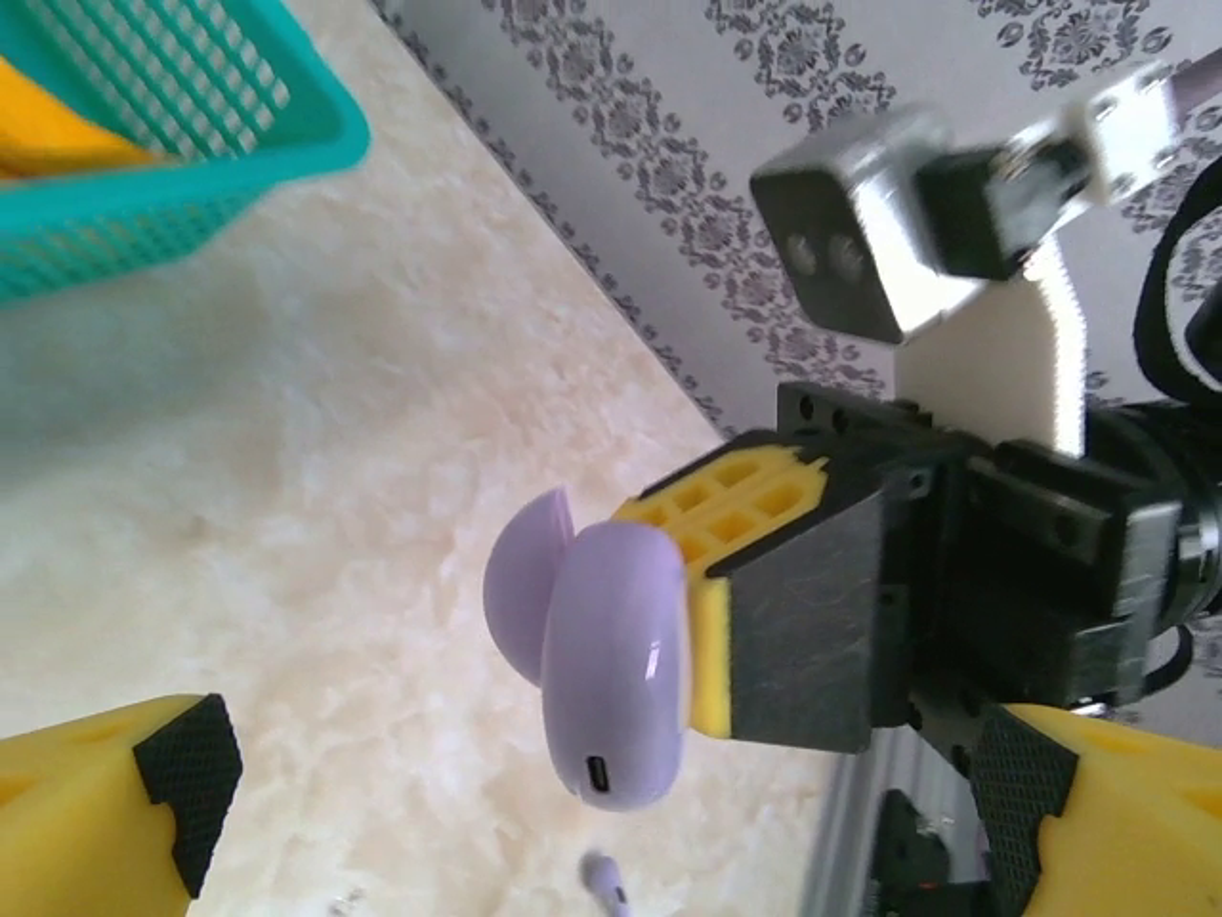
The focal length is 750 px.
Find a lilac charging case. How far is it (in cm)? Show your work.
Location: (587, 610)
Opposite edges: (581, 532), (597, 807)
Size in the image = √((597 − 581)² + (807 − 532)²) = 275 px
Actual size ≈ 4.3 cm
Depth = focal length × actual size / size in the image = 750 × 4.3 / 275 = 11.7 cm
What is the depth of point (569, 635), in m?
0.113
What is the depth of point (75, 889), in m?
0.067
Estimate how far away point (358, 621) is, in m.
0.329
